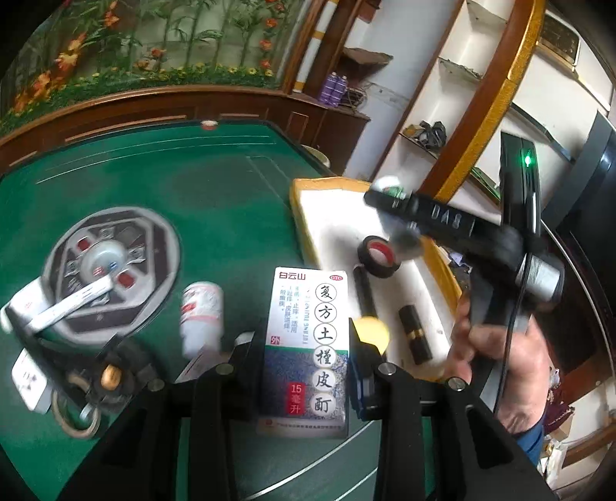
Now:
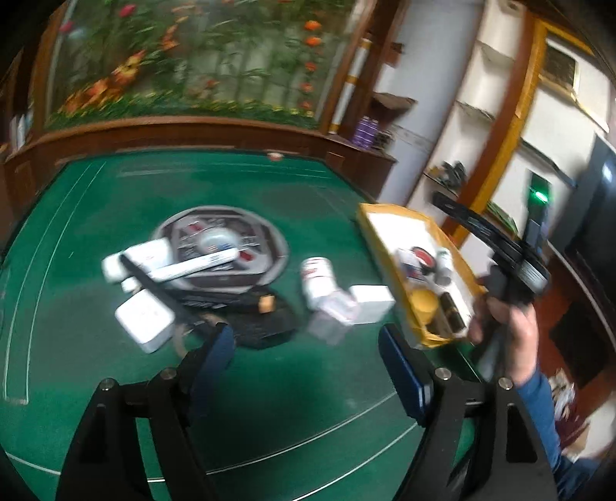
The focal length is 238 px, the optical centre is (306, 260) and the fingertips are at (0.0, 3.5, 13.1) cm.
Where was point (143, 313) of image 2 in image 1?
[25, 378]
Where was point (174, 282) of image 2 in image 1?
[55, 327]
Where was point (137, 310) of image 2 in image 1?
[21, 375]
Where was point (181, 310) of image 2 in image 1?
[52, 373]
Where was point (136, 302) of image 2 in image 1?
[20, 365]
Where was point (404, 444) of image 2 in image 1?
out of view
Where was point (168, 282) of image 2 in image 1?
[46, 330]
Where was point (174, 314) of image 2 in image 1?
[48, 378]
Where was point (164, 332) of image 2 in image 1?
[42, 400]
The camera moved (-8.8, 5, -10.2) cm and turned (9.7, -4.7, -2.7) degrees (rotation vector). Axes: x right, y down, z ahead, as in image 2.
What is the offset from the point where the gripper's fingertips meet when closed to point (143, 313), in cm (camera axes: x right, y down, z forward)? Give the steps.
In image 1: (25, 378)
Lens distortion: too large to triangulate
Estimated depth ≈ 16.6 cm
Right of the camera ≈ -14.0 cm
Down from the camera ≈ 4.6 cm
Offset = (right, down, depth) - fingertips = (-14.0, 4.6, 16.6) - (0.0, 3.5, 13.1) = (-14.0, 1.1, 3.5) cm
Between the fingers? no
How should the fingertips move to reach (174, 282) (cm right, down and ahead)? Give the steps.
In image 1: (55, 327)
Lens distortion: too large to triangulate
Estimated depth ≈ 22.8 cm
Right of the camera ≈ -14.2 cm
Down from the camera ≈ 2.4 cm
Offset = (right, down, depth) - fingertips = (-14.2, 2.4, 22.8) - (0.0, 3.5, 13.1) = (-14.2, -1.1, 9.7) cm
Between the fingers? no
